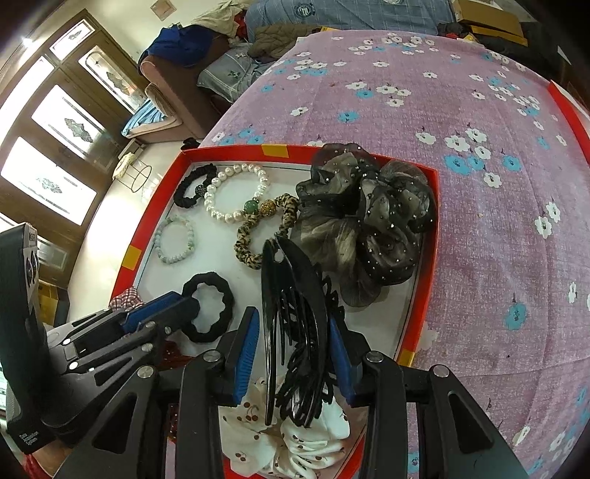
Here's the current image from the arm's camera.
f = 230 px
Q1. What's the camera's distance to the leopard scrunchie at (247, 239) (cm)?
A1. 17.4

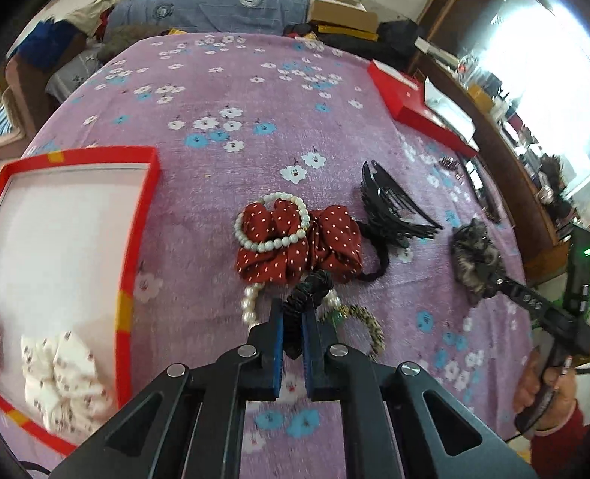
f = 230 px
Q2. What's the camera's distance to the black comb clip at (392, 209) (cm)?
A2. 19.7

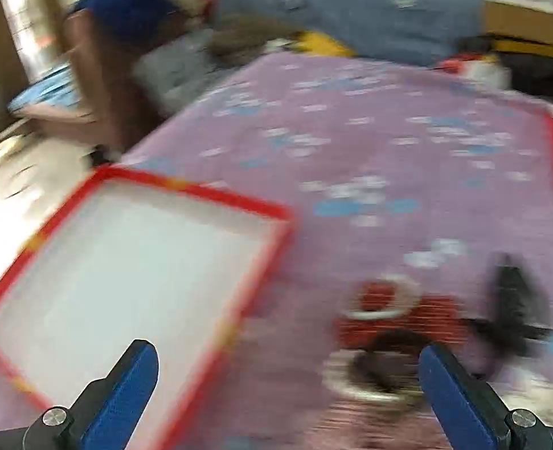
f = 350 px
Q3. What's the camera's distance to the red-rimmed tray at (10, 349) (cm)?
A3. 26.1

